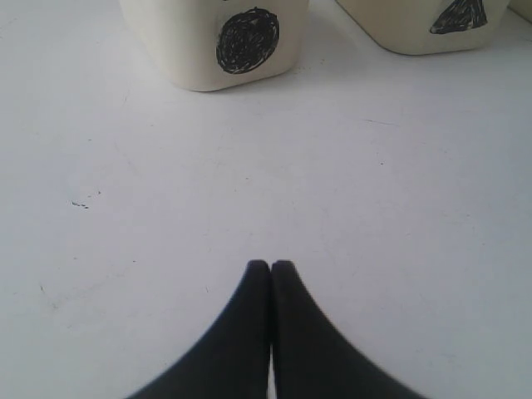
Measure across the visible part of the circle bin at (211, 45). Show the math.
Real size ≈ 15.9 cm
Opposite edges: (145, 45), (300, 45)
Size in pixels = 300 - 145 = 155 px
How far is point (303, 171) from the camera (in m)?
0.340
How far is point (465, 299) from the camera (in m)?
0.260
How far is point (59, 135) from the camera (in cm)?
35.9
